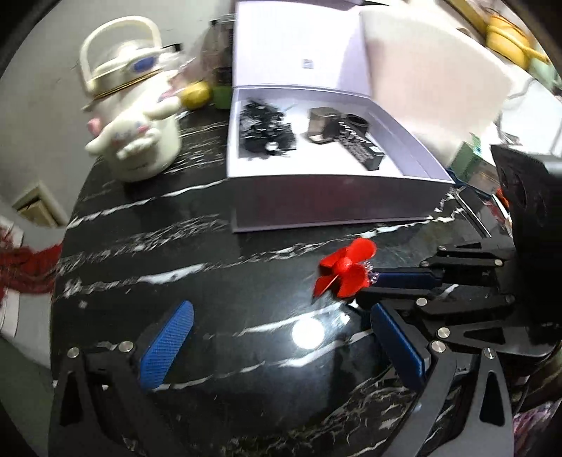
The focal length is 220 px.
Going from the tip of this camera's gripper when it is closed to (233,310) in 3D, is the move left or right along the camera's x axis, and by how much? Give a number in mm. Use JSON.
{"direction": "left", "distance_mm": 33}

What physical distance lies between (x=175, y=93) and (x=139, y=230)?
26.1 centimetres

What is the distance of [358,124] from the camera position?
26.9 centimetres

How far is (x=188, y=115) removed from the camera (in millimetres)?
320

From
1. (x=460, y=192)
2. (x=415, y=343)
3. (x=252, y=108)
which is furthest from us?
(x=460, y=192)

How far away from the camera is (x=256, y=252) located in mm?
172

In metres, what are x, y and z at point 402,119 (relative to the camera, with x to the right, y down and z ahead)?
(0.197, -0.191, 0.269)

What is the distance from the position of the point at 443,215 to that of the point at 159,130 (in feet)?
1.12

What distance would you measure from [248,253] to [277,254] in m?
0.02

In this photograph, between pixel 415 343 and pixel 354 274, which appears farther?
pixel 354 274

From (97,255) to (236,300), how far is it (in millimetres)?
151

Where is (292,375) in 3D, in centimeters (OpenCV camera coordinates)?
(0.8, 9.0, 12.0)

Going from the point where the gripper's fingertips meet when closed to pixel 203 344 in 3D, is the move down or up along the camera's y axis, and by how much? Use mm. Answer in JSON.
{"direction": "down", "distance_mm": 38}

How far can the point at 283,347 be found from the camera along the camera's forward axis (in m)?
0.13

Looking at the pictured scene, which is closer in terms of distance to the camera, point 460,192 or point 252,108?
point 252,108

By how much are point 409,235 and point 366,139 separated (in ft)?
0.44

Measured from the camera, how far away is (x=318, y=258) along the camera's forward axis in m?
0.17

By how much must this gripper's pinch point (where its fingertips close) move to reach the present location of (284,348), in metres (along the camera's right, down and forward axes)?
(0.003, 0.039, 0.000)

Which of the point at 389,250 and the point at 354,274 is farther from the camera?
the point at 389,250

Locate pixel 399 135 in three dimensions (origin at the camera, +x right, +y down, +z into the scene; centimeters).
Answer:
(16.4, -14.0, 24.0)

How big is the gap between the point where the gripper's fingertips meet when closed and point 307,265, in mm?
45

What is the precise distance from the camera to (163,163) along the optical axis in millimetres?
206

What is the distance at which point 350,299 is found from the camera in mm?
153

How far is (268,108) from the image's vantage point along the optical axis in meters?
0.20

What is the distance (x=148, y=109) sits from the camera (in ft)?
0.46

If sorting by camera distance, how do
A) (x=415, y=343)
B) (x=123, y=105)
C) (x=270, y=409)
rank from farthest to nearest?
1. (x=123, y=105)
2. (x=270, y=409)
3. (x=415, y=343)

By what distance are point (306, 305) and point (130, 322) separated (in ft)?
0.45
